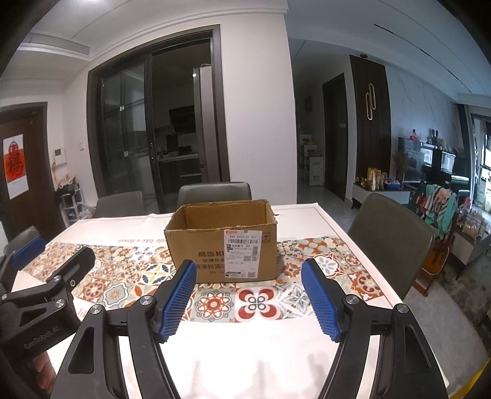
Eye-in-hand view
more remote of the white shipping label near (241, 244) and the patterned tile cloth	The patterned tile cloth.
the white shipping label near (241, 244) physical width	7.1 centimeters.
